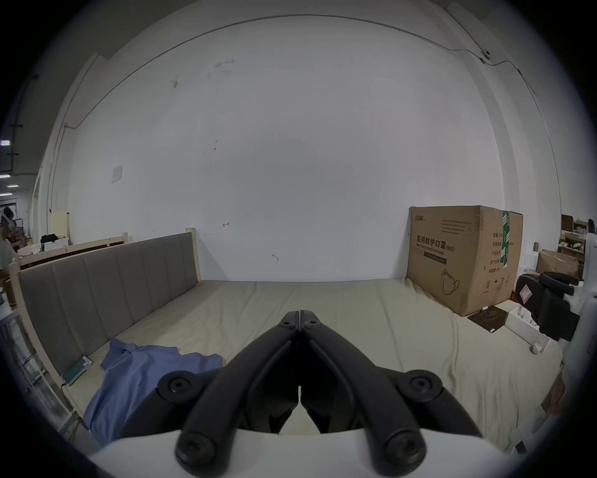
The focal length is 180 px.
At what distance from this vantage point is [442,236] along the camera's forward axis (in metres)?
0.732

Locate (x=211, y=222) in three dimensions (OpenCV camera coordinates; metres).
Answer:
(-0.607, -0.117, 1.132)

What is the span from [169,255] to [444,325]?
1.401 m

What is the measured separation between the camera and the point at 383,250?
1109 millimetres

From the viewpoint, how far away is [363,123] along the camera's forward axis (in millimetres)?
998

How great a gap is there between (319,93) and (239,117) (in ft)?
1.946

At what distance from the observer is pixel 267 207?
110.6 cm

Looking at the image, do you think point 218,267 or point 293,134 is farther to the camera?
point 218,267

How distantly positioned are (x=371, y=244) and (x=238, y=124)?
48.75 inches

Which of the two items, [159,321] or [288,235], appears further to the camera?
[288,235]

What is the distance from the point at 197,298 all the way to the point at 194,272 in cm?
28.9

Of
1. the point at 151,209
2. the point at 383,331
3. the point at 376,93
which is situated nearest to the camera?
the point at 383,331

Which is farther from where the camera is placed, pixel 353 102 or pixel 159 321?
pixel 353 102

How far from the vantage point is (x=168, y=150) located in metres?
1.068

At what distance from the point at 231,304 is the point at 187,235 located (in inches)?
23.29

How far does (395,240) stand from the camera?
109.7cm

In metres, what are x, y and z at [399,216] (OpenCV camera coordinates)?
(0.689, -0.157, 1.077)

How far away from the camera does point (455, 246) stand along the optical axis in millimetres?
632

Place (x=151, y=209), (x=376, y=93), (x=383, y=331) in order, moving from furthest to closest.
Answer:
(x=151, y=209) → (x=376, y=93) → (x=383, y=331)

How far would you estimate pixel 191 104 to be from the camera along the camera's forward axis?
1.008 m

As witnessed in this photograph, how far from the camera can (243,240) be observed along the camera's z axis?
1.140 m

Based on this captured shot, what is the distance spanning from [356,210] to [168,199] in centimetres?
138.6

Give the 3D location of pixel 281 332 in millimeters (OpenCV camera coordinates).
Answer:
(-9, 49, 84)
